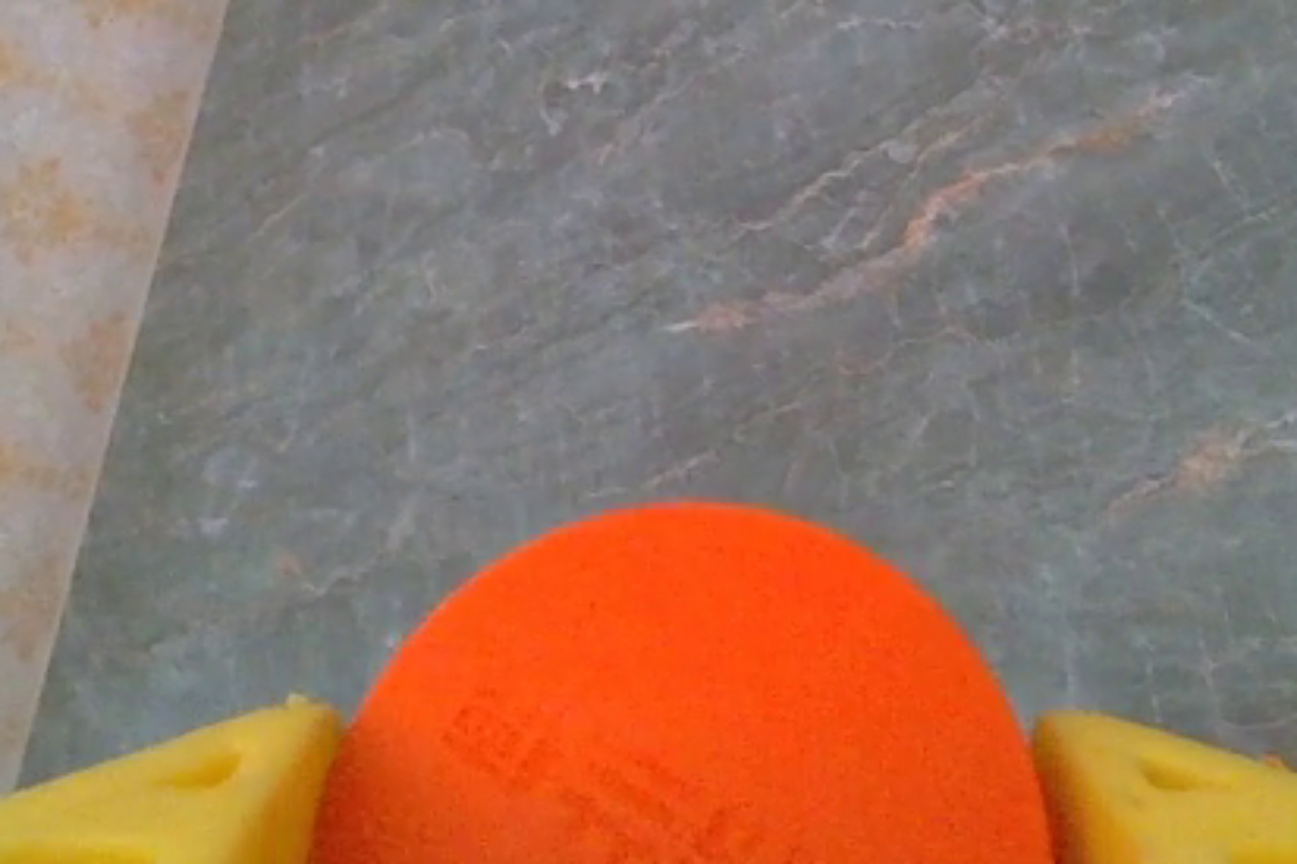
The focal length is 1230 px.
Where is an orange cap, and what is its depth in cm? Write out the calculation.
Location: (683, 799)
Edges: (328, 790), (1037, 790)
Apparent size = 1037 - 328 = 709 px
Actual size ≈ 4.8 cm
Distance from the camera = focal length × actual size / apparent size = 1230 × 4.8 / 709 = 8.3 cm
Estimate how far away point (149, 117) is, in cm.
73.7
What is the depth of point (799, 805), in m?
0.079
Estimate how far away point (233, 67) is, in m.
0.663
